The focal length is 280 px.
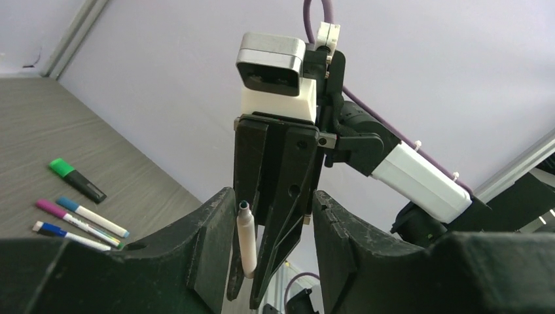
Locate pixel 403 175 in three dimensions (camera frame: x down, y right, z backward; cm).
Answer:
(2.1, 15.6, -34.8)

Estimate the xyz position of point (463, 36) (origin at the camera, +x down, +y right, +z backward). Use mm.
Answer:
(-282, 432, -648)

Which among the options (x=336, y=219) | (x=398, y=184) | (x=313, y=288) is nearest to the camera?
(x=336, y=219)

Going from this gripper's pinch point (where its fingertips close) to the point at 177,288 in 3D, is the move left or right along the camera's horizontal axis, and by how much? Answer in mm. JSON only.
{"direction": "left", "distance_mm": 20}

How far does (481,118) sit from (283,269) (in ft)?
2.144

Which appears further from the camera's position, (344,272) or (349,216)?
(349,216)

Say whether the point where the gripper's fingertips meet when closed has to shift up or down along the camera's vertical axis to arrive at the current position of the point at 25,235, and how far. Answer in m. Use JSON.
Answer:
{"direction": "down", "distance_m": 0.088}

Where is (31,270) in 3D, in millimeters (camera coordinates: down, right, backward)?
(13, -28, -32)

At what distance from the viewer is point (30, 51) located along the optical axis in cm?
61.3

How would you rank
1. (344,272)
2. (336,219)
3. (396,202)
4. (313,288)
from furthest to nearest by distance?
(396,202)
(313,288)
(336,219)
(344,272)

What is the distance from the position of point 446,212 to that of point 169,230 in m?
0.408

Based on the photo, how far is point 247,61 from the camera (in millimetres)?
176

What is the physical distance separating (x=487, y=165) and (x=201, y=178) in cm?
75.7

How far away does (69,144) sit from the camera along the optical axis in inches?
22.26

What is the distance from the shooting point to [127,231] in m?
0.501

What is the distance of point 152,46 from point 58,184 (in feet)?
1.238

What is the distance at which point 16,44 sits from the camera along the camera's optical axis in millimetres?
572

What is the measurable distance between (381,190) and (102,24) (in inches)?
31.92

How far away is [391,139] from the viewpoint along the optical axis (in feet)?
1.019

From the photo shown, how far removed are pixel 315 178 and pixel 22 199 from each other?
45.6 cm

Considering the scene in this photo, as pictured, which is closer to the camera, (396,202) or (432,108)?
(432,108)

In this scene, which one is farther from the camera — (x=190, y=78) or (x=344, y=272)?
(x=190, y=78)

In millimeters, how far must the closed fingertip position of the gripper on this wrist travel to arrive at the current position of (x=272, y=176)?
71

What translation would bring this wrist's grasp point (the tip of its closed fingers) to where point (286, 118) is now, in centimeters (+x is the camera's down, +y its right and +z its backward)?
(-4.9, 0.9, -6.5)

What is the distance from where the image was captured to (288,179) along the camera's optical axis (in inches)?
7.89

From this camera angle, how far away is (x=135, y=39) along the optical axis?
2.210 feet

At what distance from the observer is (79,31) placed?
65.7 centimetres
